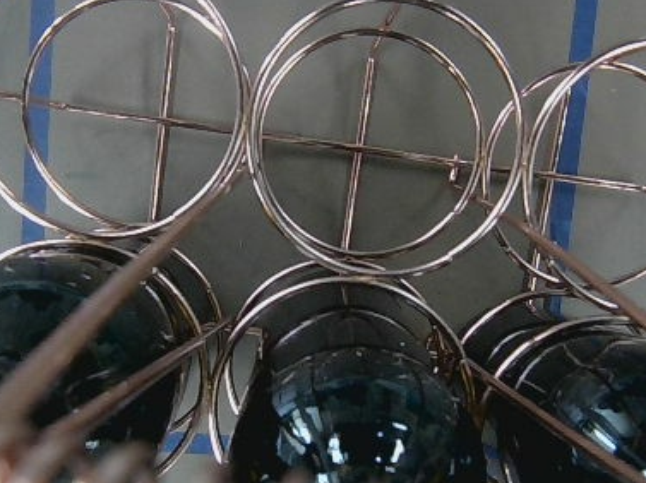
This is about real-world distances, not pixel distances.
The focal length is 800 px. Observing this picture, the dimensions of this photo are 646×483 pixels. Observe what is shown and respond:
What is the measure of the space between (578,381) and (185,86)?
0.216m

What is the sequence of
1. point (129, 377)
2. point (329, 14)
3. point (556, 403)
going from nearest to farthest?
point (129, 377) < point (556, 403) < point (329, 14)

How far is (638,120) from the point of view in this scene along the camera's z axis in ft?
1.193

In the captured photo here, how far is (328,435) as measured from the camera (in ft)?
0.631

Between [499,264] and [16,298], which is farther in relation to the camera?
[499,264]

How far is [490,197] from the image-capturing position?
364mm

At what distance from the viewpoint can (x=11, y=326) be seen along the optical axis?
0.194m

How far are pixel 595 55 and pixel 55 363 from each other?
11.01 inches

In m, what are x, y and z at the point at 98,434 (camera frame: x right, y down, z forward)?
(-0.054, 0.046, 0.188)

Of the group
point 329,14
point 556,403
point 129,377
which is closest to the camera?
point 129,377

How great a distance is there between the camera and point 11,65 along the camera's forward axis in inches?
13.94

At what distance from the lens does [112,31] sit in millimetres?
354

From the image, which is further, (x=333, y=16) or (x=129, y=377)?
(x=333, y=16)

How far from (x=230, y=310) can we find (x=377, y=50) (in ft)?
0.438

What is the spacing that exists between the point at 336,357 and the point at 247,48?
0.618ft

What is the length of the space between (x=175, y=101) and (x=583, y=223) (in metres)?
0.192

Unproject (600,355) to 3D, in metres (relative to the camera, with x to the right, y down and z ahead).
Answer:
(0.081, 0.033, 0.233)

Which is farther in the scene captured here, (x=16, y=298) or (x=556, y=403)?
(x=556, y=403)

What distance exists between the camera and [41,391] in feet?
0.554

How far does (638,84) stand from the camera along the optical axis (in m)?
0.362

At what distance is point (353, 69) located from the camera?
1.174 ft

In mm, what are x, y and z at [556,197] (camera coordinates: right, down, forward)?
(106, -20, 365)

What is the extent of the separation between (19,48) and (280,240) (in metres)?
0.141
